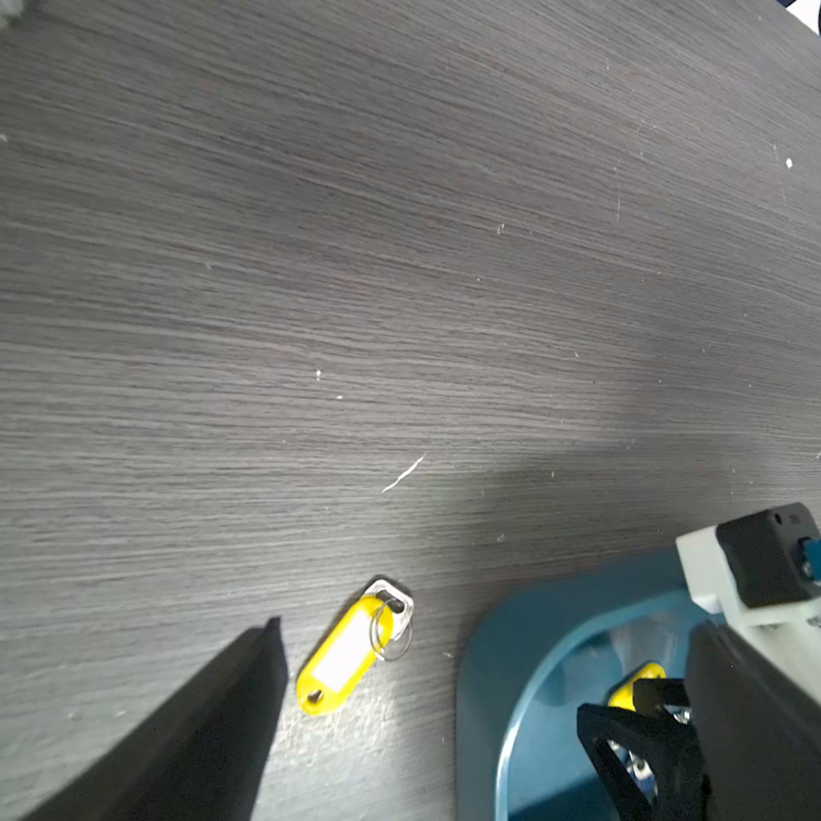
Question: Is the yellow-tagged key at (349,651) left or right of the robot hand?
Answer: left

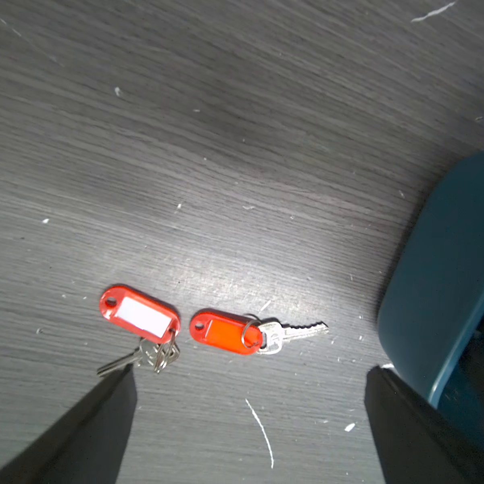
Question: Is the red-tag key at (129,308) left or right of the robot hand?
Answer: left

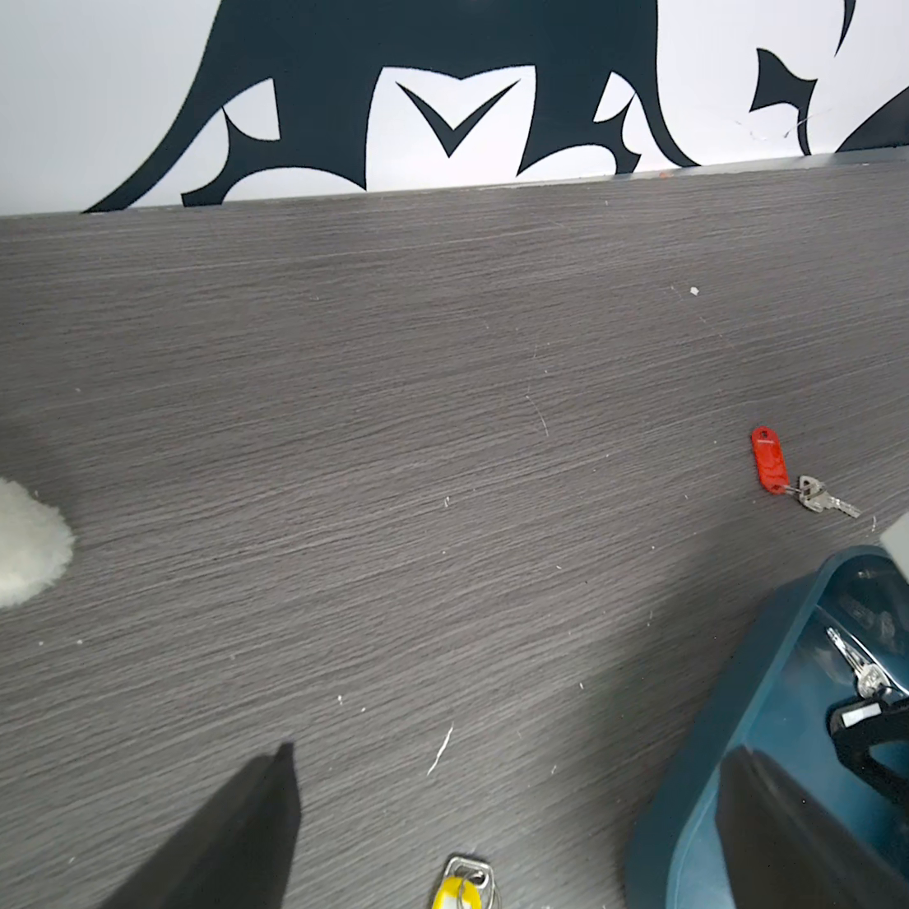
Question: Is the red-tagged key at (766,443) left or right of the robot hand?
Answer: right

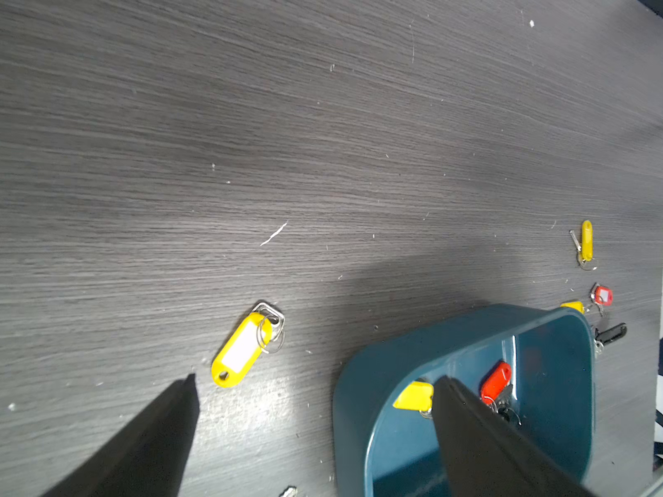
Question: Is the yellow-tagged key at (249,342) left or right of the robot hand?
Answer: left

